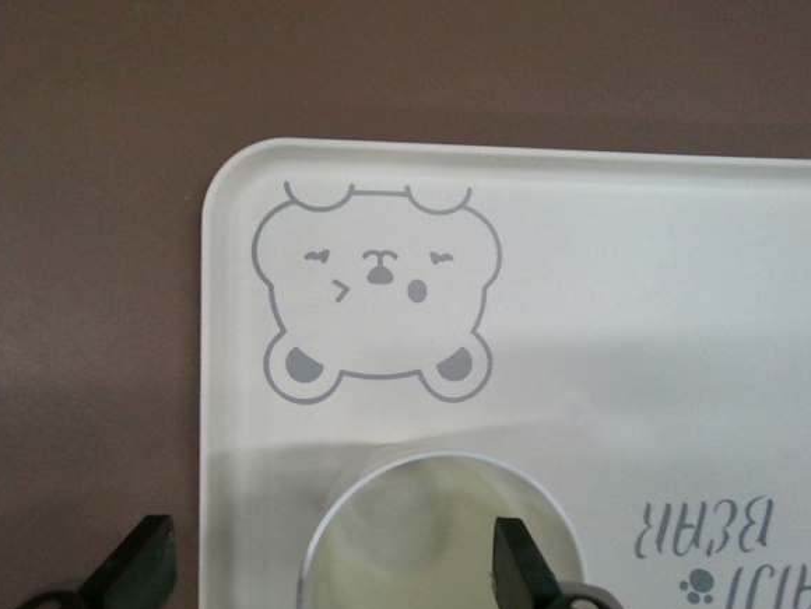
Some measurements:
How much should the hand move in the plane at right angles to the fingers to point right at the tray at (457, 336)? 0.048 m to the right; 0.059 m up
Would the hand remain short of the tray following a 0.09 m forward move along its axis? nope
